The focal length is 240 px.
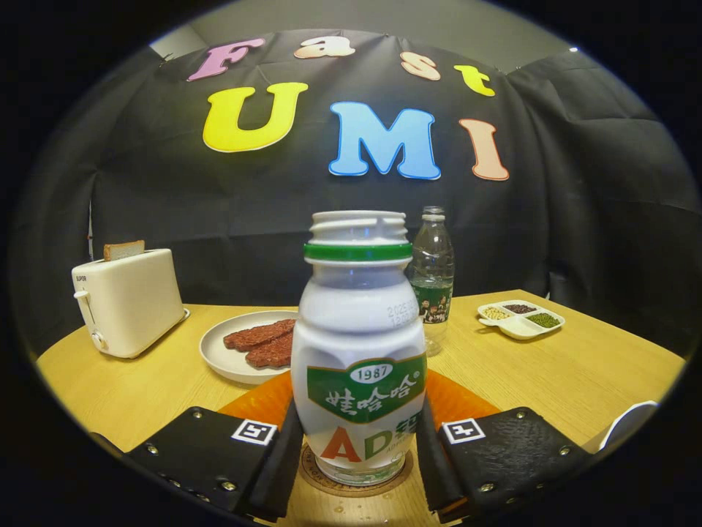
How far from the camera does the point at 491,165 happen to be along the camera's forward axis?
0.65m

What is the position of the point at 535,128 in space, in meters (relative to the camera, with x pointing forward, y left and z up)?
(0.569, -0.704, 0.625)

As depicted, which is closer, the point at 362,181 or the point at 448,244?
the point at 448,244

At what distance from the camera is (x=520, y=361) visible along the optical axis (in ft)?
0.78

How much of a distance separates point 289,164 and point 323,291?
2.031 feet

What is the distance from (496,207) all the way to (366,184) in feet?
1.45

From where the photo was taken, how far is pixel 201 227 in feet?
1.84

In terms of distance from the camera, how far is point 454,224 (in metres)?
0.67

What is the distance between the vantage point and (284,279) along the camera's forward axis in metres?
0.62

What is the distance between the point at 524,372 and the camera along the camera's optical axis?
21.0 centimetres

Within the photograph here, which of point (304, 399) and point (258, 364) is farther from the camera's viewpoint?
point (258, 364)

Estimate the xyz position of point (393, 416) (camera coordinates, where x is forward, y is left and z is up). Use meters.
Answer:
(0.075, -0.016, -0.068)

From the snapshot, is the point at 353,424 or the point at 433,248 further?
the point at 433,248

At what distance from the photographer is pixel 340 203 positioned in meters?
0.62

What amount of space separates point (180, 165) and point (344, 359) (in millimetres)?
759

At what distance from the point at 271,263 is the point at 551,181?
102.6 centimetres

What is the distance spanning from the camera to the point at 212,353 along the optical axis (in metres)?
0.24
